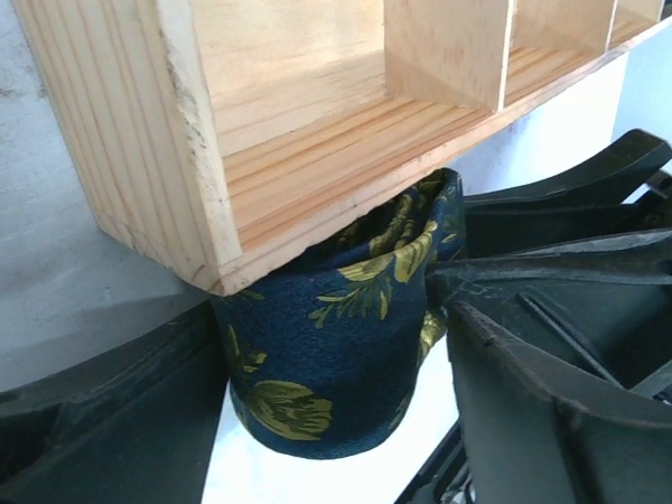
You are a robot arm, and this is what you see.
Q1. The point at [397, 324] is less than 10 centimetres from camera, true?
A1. No.

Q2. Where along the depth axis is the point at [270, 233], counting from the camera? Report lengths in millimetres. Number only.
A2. 95

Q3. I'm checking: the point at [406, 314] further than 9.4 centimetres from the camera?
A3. Yes.

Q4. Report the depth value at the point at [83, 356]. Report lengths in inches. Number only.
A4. 4.9

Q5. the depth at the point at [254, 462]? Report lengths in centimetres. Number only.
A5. 19.2

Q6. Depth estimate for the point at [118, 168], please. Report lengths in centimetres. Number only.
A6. 9.3

